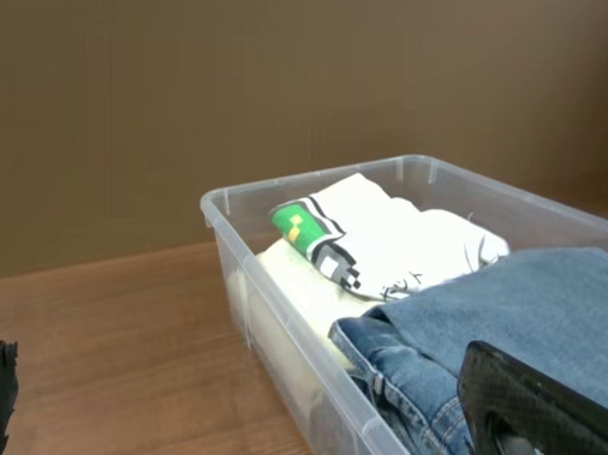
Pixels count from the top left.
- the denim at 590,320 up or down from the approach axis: down
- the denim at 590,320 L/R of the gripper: right
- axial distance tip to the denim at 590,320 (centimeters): 14
